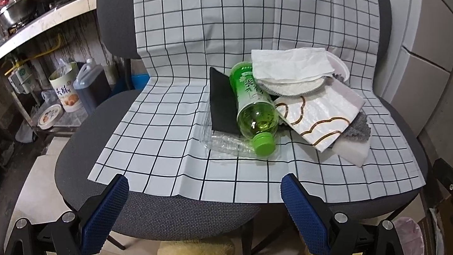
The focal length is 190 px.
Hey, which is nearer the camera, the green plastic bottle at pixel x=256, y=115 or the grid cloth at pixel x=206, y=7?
the green plastic bottle
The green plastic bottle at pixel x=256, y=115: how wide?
57 mm
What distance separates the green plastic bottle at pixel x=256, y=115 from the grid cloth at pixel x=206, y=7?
275 mm
